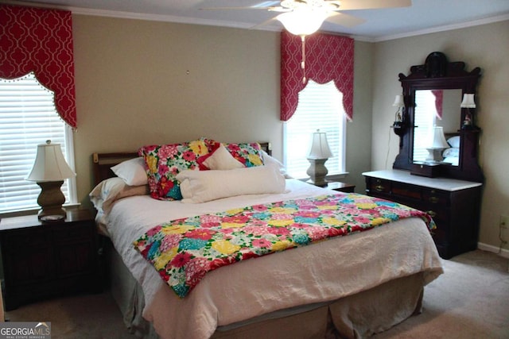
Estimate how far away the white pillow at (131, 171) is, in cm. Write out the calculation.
Endpoints: (110, 168), (145, 168)
Actual span ~ 29.7 cm
Apparent span = 145 - 110 = 35 px
Focal length ~ 420 px
Depth = focal length * actual span / apparent span = 420 * 29.7 / 35 = 356.4 cm
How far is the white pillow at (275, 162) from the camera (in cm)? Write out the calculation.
Endpoints: (262, 158), (290, 176)
Actual span ~ 33.3 cm
Apparent span = sqrt((290 - 262)**2 + (176 - 158)**2) = 33 px
Depth = focal length * actual span / apparent span = 420 * 33.3 / 33 = 423.8 cm
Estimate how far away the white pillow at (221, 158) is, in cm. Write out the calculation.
Endpoints: (220, 144), (244, 167)
Actual span ~ 29.9 cm
Apparent span = sqrt((244 - 220)**2 + (167 - 144)**2) = 33 px
Depth = focal length * actual span / apparent span = 420 * 29.9 / 33 = 380.5 cm
